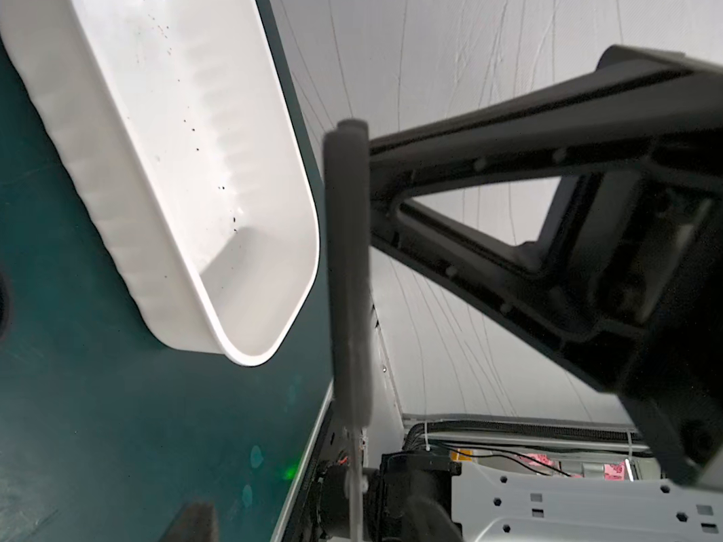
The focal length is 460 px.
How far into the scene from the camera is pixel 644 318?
0.107 metres

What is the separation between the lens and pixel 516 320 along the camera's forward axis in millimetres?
118

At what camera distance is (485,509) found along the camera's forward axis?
0.390 m

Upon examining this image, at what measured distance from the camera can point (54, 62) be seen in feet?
0.611

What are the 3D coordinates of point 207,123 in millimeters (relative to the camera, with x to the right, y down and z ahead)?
(-118, -105, 334)

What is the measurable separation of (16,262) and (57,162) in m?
0.055

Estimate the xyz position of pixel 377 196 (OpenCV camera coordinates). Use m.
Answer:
(0.003, -0.017, 0.110)

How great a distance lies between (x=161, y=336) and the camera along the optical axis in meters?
0.265

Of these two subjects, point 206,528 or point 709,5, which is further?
point 709,5

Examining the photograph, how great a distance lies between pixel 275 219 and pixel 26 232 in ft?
0.601

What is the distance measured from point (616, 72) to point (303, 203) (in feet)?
0.872

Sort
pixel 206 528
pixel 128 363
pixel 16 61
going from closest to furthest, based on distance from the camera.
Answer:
pixel 206 528 → pixel 16 61 → pixel 128 363

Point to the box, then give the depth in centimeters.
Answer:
(162, 87), 29.9 centimeters

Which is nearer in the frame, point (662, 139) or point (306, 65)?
point (662, 139)

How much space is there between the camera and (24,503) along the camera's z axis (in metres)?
0.192

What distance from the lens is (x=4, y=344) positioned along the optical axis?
189mm

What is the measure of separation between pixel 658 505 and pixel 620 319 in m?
0.327

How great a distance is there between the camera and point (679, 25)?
1.543 feet
